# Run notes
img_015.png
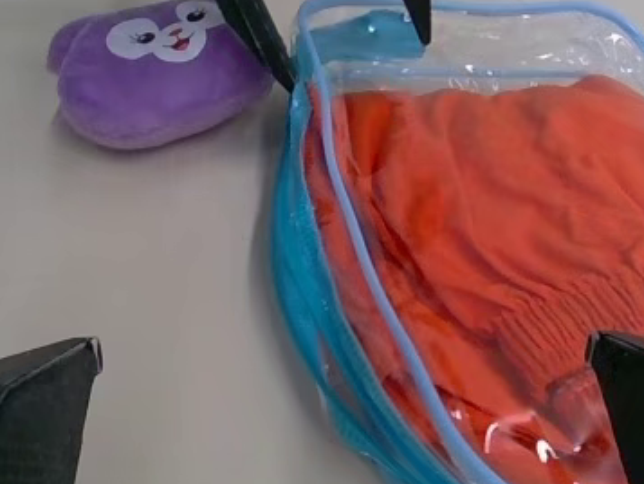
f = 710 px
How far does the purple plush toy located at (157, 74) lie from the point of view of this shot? 0.28 m
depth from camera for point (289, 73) 0.29 m
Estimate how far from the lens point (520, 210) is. 0.25 m
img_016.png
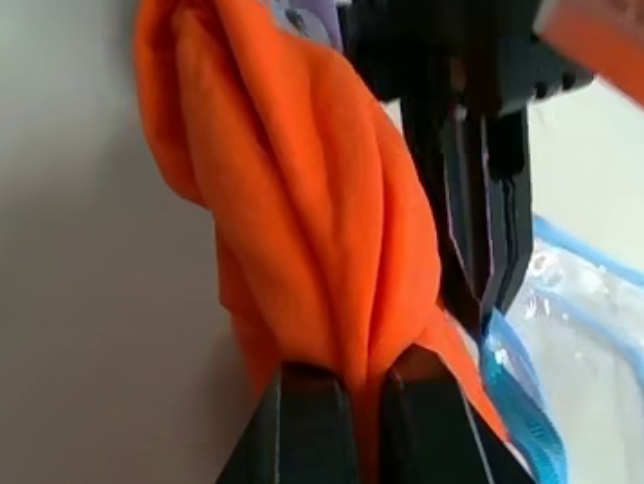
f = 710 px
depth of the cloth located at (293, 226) 0.09 m
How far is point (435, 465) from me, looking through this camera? 0.07 m
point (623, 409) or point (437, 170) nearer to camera point (437, 170)
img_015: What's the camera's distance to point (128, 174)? 0.30 m
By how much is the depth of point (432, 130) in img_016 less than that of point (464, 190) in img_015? 0.08 m
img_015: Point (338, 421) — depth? 0.21 m
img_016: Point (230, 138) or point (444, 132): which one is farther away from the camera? point (444, 132)
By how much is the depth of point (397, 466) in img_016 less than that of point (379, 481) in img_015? 0.14 m
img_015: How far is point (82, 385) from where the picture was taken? 0.09 m
